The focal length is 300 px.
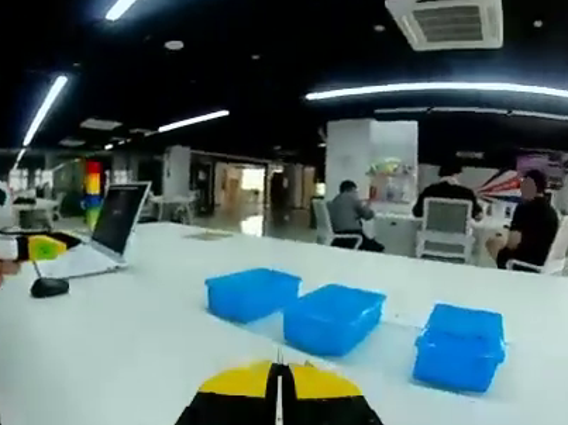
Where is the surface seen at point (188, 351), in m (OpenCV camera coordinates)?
(-0.140, 0.203, 0.387)

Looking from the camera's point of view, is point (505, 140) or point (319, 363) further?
point (505, 140)

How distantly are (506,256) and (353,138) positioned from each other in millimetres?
3362

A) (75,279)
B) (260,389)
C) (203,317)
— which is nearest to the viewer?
(260,389)

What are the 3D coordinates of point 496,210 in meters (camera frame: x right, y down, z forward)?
(3.544, -0.070, 4.051)

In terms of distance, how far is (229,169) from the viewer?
4.818 meters

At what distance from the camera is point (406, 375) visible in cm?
32.9

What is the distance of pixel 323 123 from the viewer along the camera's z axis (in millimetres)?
4987

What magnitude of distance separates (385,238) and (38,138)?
6438 mm

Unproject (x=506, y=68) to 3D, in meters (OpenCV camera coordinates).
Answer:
(2.611, -1.723, 2.459)

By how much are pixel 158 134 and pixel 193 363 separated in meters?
5.480

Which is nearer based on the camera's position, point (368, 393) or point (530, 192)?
point (368, 393)

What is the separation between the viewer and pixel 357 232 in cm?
295.5

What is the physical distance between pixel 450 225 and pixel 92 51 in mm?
4343

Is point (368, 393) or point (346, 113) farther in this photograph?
point (346, 113)

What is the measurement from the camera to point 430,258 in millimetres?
2401

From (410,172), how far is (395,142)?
19.99 inches

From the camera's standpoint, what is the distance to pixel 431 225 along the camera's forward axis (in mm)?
2378

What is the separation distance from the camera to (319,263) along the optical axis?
961 mm

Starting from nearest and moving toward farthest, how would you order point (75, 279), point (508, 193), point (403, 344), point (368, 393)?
1. point (368, 393)
2. point (403, 344)
3. point (75, 279)
4. point (508, 193)

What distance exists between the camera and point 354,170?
4603mm

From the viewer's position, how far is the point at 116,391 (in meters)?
0.264

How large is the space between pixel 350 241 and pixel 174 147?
3.649 metres
